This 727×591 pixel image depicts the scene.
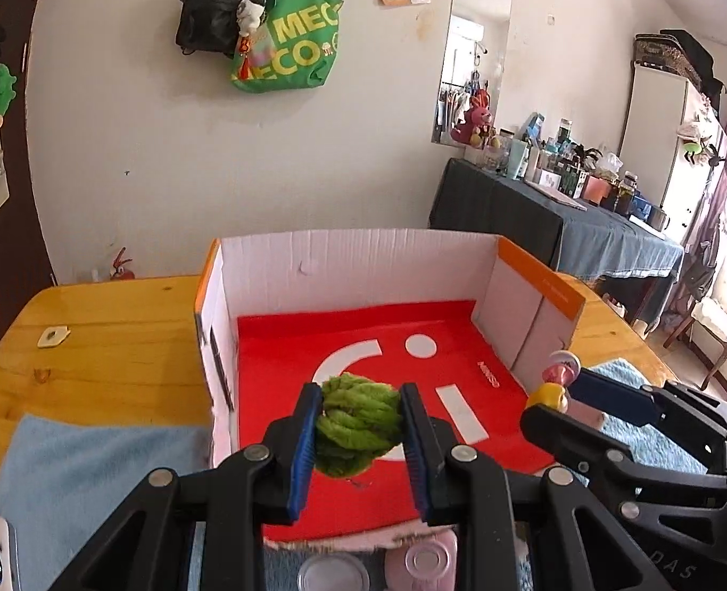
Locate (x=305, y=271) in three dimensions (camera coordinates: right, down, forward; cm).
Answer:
(-5.2, -2.2, 29.0)

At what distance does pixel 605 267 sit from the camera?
89.7cm

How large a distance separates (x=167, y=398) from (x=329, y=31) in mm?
1096

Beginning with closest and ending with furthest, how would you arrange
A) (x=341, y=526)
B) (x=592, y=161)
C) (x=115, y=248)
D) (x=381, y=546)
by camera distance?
(x=381, y=546)
(x=341, y=526)
(x=115, y=248)
(x=592, y=161)

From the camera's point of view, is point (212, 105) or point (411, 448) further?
point (212, 105)

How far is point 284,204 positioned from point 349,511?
120.2cm

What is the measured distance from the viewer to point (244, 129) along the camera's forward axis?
3.351 feet

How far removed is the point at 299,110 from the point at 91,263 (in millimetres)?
1112

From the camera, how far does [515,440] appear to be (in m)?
0.227

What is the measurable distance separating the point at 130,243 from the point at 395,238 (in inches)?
51.21

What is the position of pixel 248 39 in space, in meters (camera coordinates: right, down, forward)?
(-0.344, -0.786, 0.723)

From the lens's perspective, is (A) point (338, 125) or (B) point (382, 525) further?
(A) point (338, 125)

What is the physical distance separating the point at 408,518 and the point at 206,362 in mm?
161

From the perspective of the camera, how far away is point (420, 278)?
0.327 m

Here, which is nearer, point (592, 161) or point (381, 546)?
point (381, 546)

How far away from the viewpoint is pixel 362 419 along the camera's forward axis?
0.098 meters

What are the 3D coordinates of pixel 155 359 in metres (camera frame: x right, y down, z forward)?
(-0.208, 0.062, 0.273)

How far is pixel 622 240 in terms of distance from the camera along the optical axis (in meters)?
0.859

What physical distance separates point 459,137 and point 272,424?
4.683 feet

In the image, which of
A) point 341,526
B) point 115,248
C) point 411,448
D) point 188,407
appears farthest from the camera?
point 115,248

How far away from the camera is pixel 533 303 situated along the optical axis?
277mm

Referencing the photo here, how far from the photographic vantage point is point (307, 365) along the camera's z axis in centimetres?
28.7

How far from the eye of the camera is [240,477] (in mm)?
65
